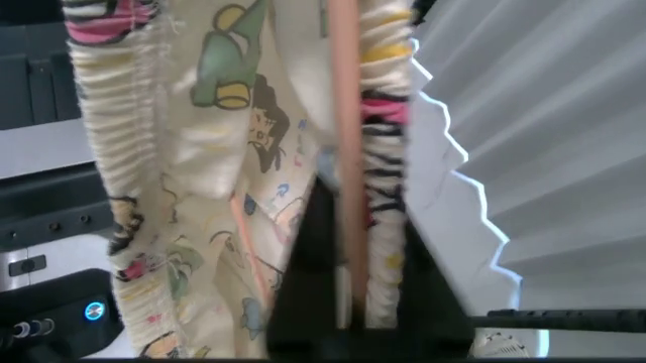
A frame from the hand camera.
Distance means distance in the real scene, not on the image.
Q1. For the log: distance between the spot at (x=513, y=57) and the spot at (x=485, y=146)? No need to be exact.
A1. approximately 34 centimeters

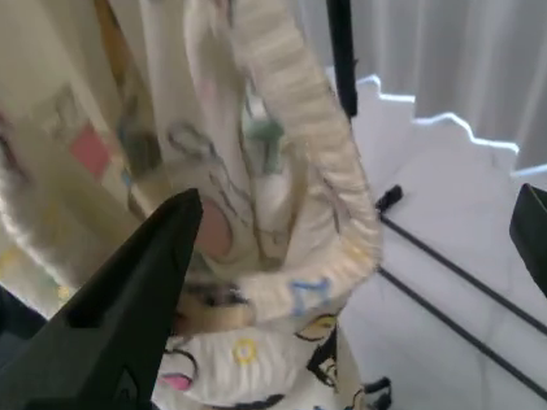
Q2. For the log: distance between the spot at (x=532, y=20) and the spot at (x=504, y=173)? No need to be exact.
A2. approximately 48 centimeters

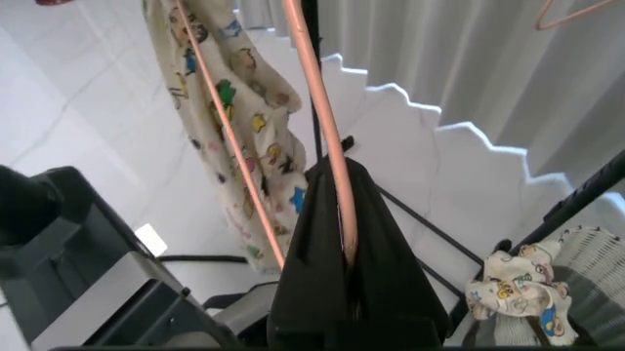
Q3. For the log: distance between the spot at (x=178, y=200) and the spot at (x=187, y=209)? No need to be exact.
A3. approximately 6 centimeters

